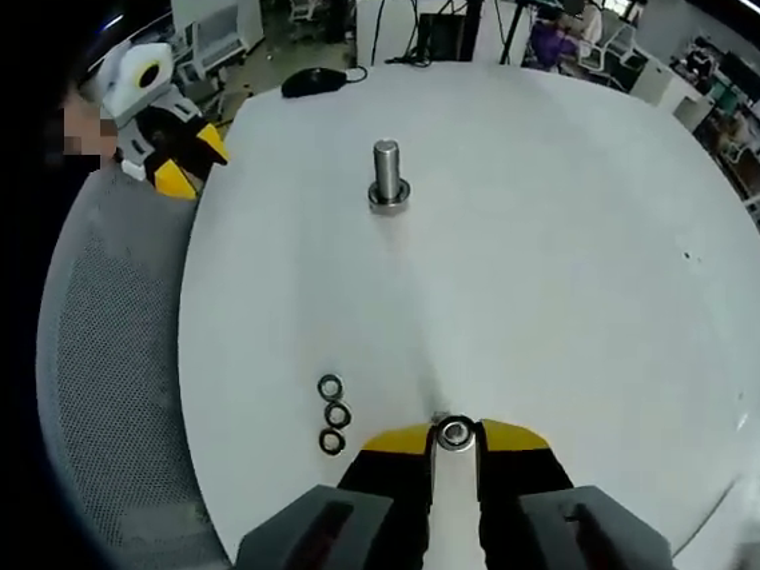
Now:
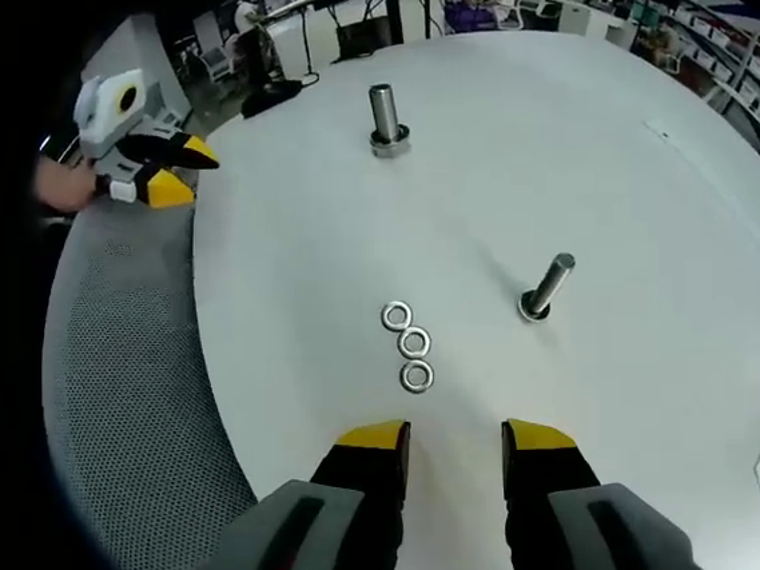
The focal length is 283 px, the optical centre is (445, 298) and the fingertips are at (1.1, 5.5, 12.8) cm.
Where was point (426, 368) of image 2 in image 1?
[342, 437]
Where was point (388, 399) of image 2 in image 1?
[306, 450]
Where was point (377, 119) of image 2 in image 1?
[378, 175]
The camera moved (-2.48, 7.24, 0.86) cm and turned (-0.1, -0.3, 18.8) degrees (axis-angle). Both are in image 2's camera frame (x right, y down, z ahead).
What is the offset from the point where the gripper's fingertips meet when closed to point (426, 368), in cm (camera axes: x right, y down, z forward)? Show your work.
Match in image 1: (342, 437)
Lens distortion: too large to triangulate
Estimated depth ≈ 15.9 cm
Right of the camera = (x - centre x) * depth / focal length = (426 - 445) * 15.9 / 283 = -1.1 cm
Down from the camera = (y - centre y) * depth / focal length = (368 - 298) * 15.9 / 283 = 3.9 cm
Offset = (right, down, depth) - fingertips = (-1.1, 3.9, 15.9) - (1.1, 5.5, 12.8) = (-2.2, -1.6, 3.1) cm
Between the fingers? no
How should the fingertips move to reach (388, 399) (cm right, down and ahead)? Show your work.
Match in image 1: (306, 450)
Lens distortion: too large to triangulate
Estimated depth ≈ 15.2 cm
Right of the camera ≈ -3.3 cm
Down from the camera ≈ 5.8 cm
Offset = (right, down, depth) - fingertips = (-3.3, 5.8, 15.2) - (1.1, 5.5, 12.8) = (-4.4, 0.3, 2.4) cm
Between the fingers? no
